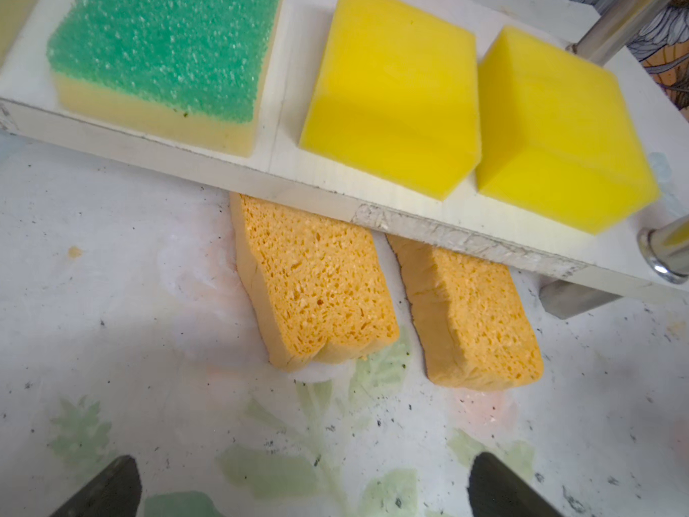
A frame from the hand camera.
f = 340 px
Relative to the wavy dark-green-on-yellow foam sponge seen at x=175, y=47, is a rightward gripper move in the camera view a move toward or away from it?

away from

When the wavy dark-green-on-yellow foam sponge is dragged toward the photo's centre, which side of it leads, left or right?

right

